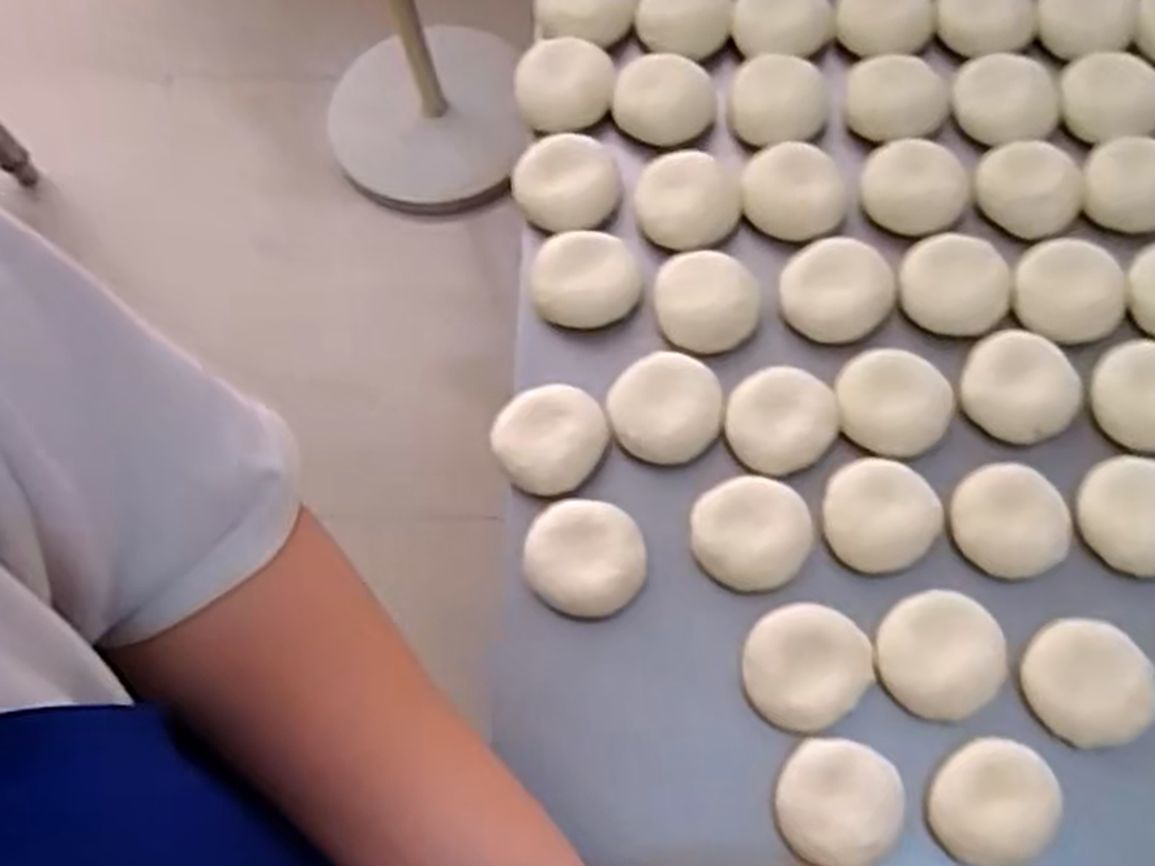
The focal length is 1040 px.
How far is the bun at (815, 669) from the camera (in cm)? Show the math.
Edge pixels: (740, 669), (873, 669)
Real size ≈ 7.7 cm
Apparent size = 873 - 740 = 133 px
Depth = focal length * real size / apparent size = 1040 * 7.7 / 133 = 60.2 cm
